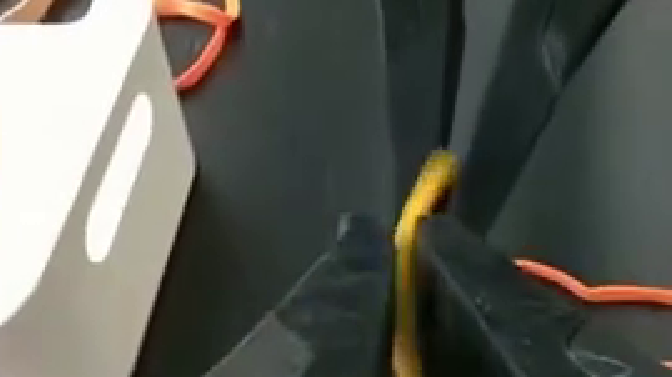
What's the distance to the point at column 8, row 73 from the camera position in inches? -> 12.3 in
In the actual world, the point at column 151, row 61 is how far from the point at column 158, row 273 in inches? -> 3.0 in
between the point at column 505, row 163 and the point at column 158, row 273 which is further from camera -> The point at column 158, row 273
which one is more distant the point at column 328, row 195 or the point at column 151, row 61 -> The point at column 328, row 195
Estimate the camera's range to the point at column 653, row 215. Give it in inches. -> 11.0 in
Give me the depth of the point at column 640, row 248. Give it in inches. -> 10.7 in
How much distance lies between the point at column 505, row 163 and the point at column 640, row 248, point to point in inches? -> 6.5 in
